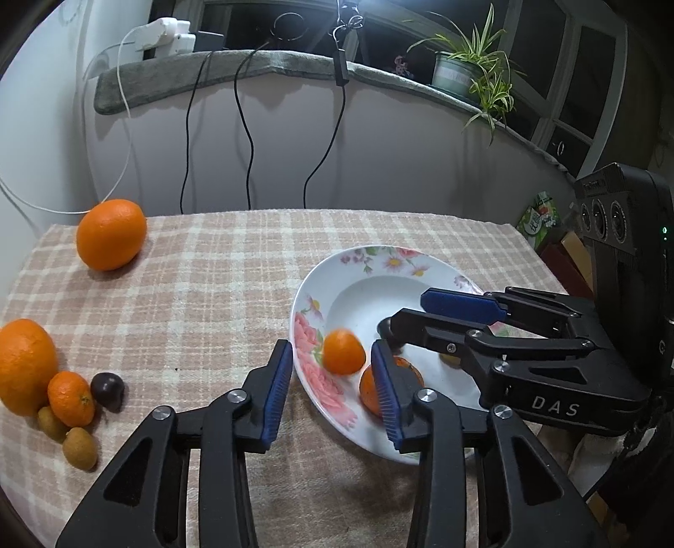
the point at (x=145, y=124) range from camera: 28.4 cm
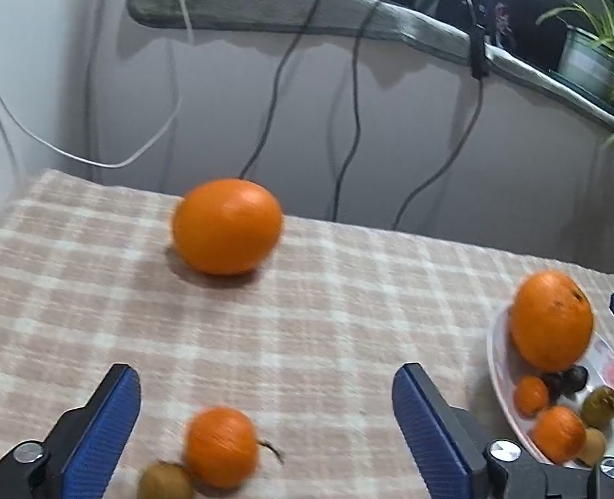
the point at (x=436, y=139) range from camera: 52.5 cm
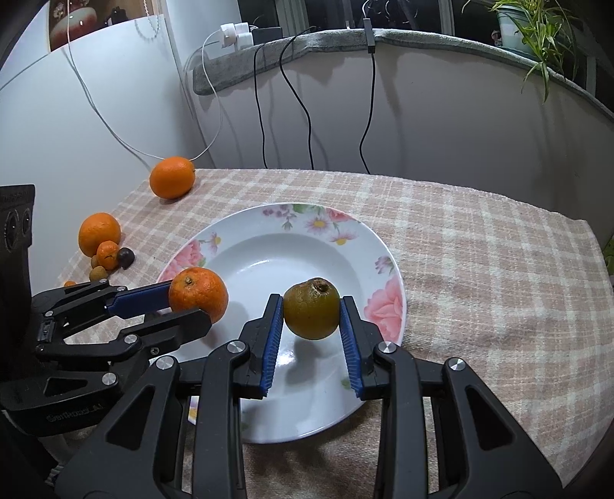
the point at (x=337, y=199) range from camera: 25.1 cm
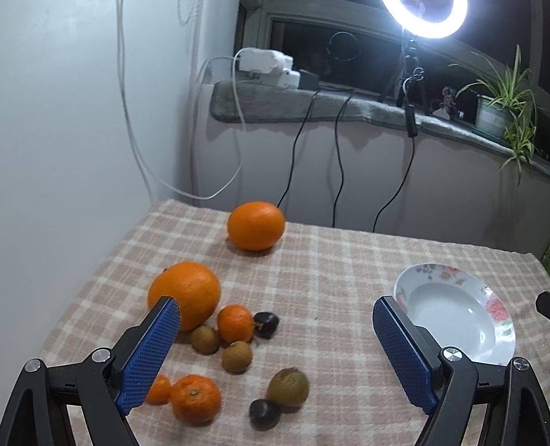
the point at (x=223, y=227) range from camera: 39.8 cm
